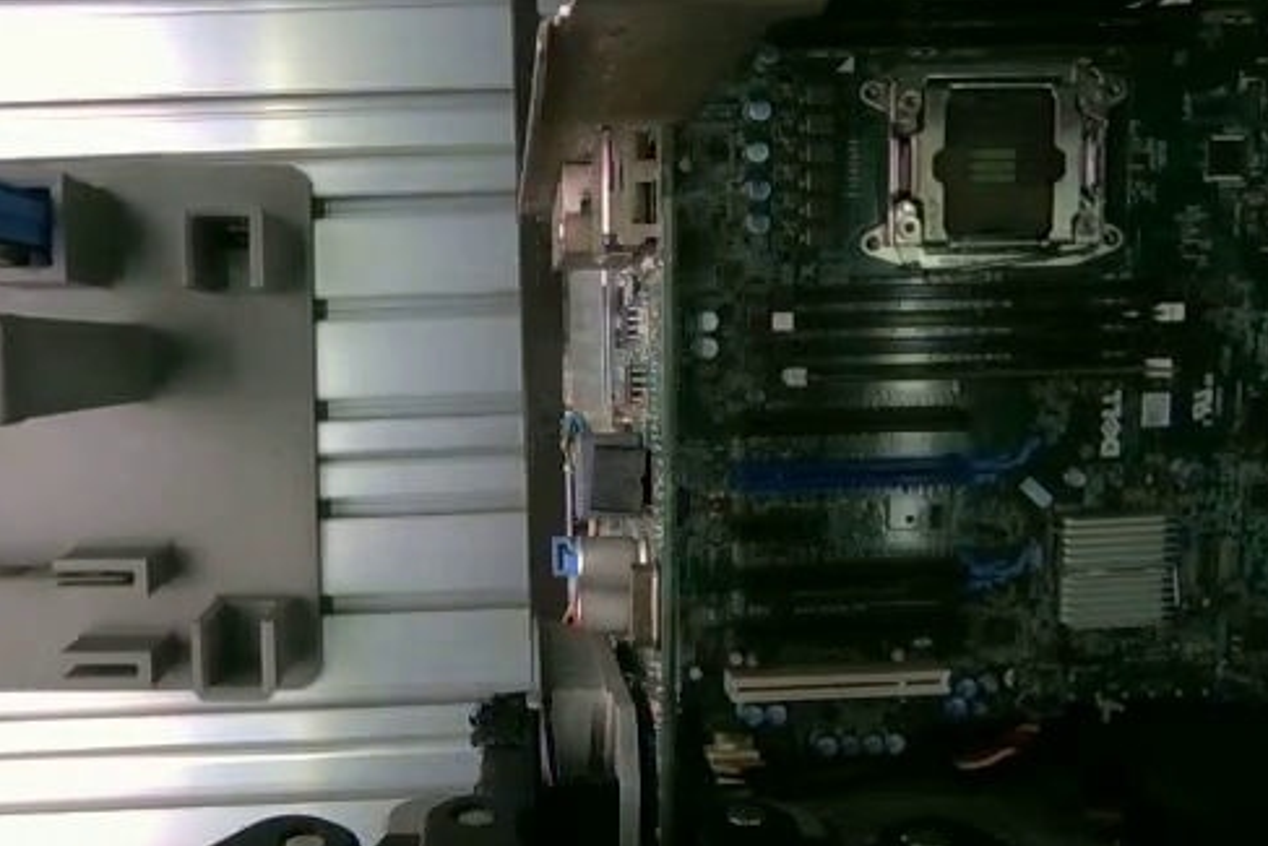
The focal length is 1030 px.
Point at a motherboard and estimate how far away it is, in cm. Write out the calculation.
Pixel: (980, 339)
Endpoints: (975, 51), (1069, 708)
Apparent size = sqrt((1069 - 975)^2 + (708 - 51)^2) = 664 px
Real size ≈ 26.1 cm
Depth = focal length * real size / apparent size = 1030 * 26.1 / 664 = 40.5 cm
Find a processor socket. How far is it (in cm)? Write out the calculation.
Pixel: (995, 147)
Endpoints: (889, 163), (1105, 163)
Apparent size = 1105 - 889 = 216 px
Real size ≈ 8.3 cm
Depth = focal length * real size / apparent size = 1030 * 8.3 / 216 = 39.6 cm
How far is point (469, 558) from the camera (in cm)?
41.6
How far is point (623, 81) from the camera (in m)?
0.117
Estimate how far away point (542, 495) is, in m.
0.399
